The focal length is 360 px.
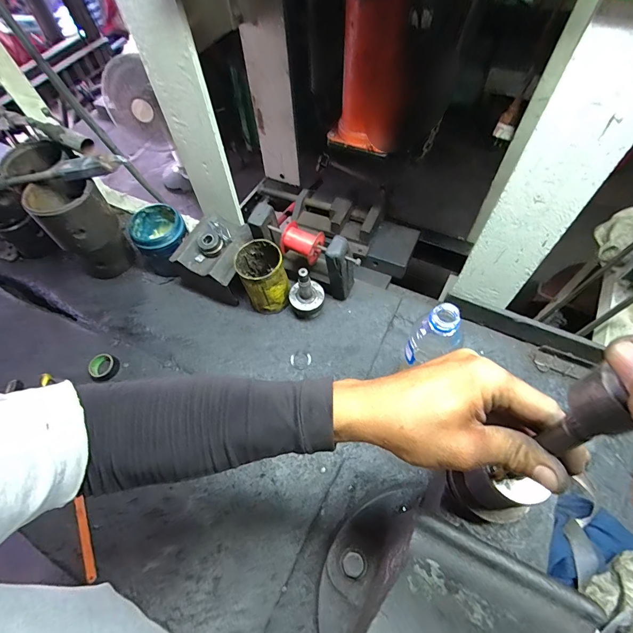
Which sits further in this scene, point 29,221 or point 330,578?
point 29,221

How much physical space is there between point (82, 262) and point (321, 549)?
0.663 metres

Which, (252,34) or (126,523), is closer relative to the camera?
(126,523)

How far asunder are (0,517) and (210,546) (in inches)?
12.30

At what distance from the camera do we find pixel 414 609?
23.9 cm

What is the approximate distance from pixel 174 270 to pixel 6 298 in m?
0.340

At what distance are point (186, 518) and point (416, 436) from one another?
0.398m

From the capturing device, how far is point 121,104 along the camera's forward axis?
1828mm

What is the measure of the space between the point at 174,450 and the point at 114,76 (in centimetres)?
204.6

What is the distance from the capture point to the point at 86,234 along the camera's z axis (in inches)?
19.69

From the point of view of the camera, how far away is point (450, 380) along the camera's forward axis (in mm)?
234

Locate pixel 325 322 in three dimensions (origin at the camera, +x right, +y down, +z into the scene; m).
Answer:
(0.015, 0.011, 0.626)

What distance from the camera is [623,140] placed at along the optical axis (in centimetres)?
41.1

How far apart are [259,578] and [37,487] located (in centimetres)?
32.3

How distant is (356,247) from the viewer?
0.896 metres

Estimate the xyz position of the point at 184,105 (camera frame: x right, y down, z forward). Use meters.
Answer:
(-0.252, -0.401, 0.677)

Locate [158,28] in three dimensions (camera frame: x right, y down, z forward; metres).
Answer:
(-0.260, -0.473, 0.586)

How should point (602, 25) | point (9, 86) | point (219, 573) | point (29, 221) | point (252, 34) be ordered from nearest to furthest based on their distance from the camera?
1. point (602, 25)
2. point (219, 573)
3. point (9, 86)
4. point (29, 221)
5. point (252, 34)

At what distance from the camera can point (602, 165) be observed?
440 millimetres

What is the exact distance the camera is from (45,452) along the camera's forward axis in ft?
0.747

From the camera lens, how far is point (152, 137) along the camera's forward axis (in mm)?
2359

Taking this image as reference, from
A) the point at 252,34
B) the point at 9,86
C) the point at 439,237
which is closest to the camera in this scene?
the point at 9,86

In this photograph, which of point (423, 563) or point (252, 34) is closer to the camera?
point (423, 563)
